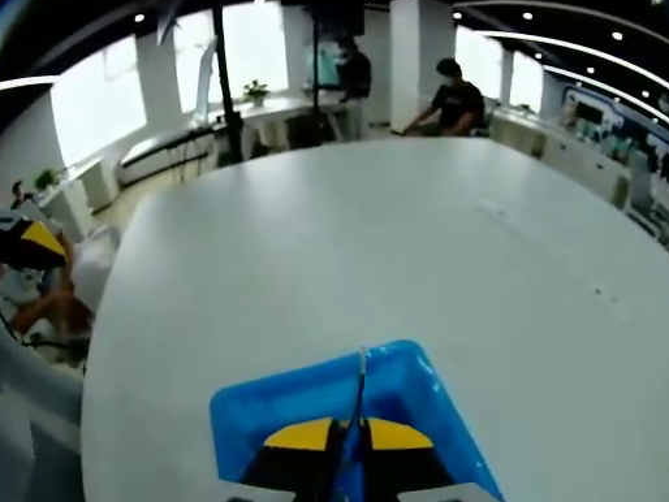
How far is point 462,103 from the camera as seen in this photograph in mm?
1818

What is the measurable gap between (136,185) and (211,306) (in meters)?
4.37

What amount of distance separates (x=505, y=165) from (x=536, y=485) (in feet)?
2.43

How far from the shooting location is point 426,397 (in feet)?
0.43

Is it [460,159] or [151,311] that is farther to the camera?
[460,159]

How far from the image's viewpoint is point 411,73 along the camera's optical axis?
3036 mm

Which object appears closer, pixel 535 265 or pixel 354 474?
pixel 354 474

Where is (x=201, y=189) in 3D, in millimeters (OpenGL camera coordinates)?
(-284, 139, -532)

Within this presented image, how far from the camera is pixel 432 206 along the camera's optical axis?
15.95 inches

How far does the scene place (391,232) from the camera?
347 millimetres

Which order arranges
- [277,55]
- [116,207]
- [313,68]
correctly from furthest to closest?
[277,55] > [116,207] > [313,68]

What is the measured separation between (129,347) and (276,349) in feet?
0.53

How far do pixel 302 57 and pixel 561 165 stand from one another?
3.60 metres

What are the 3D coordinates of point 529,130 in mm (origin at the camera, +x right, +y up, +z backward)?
(2124, 1439, -2305)

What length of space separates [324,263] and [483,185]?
0.40m

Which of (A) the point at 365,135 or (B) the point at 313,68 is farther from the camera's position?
(A) the point at 365,135

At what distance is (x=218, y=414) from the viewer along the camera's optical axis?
0.383 ft

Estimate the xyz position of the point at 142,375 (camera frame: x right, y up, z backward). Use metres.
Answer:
(-0.176, -0.105, -0.186)

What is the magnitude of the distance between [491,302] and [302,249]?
218 mm

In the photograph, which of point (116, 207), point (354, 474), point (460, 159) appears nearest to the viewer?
point (354, 474)

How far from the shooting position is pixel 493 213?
39.0cm

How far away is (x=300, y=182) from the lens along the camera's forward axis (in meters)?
0.50

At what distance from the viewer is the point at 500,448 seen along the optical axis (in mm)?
126
